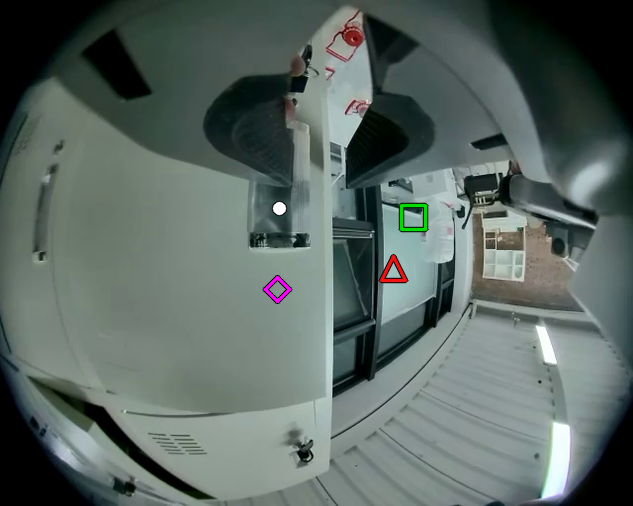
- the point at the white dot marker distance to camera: 97 mm
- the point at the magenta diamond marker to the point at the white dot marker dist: 70 mm
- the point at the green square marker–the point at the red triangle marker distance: 821 mm
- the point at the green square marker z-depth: 1728 mm
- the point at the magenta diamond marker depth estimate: 129 mm
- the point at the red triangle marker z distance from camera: 1483 mm
